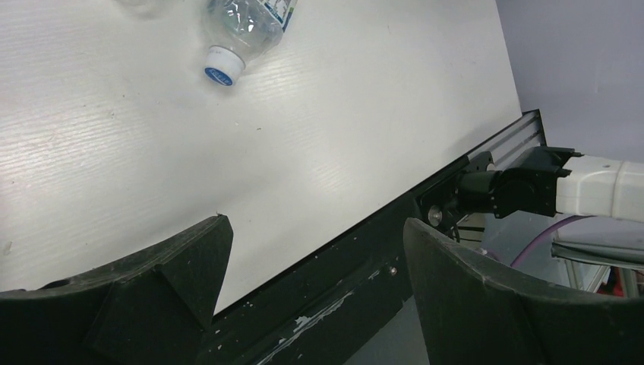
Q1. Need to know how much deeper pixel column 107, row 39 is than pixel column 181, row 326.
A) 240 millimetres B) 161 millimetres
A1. B)

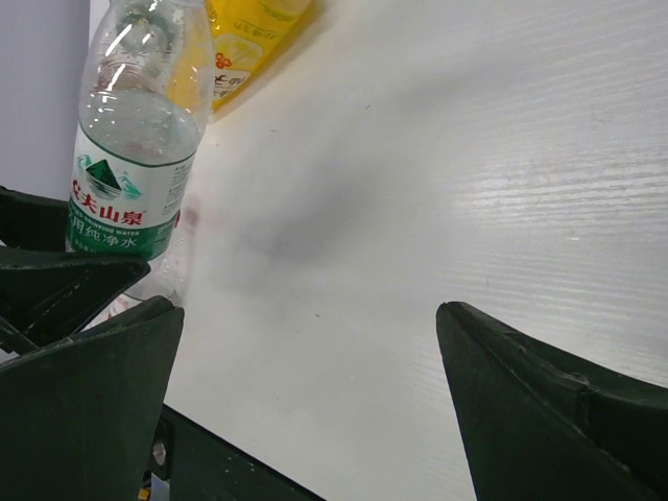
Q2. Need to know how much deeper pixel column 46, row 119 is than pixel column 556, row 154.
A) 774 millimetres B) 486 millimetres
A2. B)

